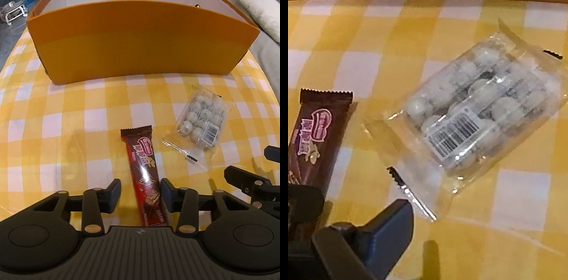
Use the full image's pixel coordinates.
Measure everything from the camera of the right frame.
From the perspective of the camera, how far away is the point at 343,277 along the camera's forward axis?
0.077 meters

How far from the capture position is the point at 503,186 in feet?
0.654

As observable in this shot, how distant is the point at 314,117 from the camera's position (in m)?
0.228

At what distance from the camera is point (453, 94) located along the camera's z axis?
0.215m

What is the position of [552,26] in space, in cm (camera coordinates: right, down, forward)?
(7.6, -7.0, 23.4)

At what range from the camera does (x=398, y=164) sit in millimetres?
218

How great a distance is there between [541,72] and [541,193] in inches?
2.80

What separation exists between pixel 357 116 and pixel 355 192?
0.047m

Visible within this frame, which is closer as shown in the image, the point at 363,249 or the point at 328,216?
the point at 363,249

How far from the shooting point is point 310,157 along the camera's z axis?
0.215m

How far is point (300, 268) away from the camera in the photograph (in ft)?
0.299

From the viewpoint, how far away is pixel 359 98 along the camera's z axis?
0.242m

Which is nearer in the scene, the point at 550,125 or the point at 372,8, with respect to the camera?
the point at 550,125

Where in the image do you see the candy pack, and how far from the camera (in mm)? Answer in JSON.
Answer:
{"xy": [479, 111], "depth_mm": 205}

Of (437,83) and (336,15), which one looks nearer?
(437,83)

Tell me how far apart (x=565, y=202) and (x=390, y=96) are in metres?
0.117

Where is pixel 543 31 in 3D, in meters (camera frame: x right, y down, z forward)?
(0.070, -0.067, 0.233)
